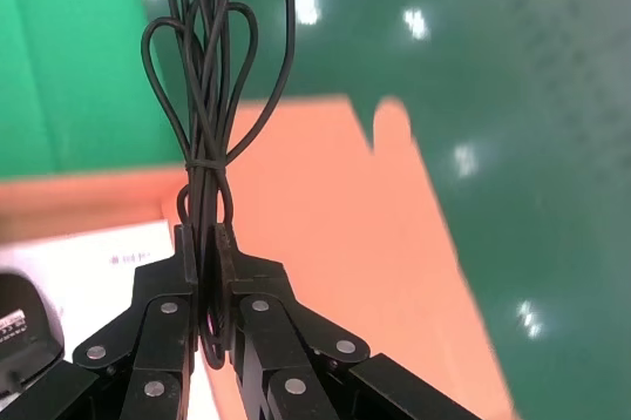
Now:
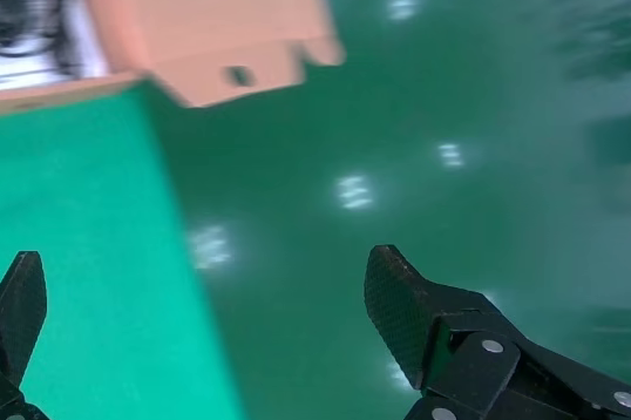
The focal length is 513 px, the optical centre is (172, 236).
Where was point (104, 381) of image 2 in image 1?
out of view
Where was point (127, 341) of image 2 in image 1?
out of view
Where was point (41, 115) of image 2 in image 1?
out of view
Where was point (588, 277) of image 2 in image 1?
out of view
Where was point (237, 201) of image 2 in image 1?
out of view
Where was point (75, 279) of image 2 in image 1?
out of view
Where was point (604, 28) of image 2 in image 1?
out of view
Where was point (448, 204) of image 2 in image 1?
out of view
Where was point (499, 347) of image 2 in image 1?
on the gripper
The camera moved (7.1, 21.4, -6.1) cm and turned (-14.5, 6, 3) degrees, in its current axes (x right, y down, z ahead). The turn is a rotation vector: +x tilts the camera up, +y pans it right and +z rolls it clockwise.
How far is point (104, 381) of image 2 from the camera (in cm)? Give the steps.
In image 1: out of view, so can't triangulate
Depth: about 41.6 cm
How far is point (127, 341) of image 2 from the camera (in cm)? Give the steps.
In image 1: out of view, so can't triangulate
Depth: about 43.2 cm
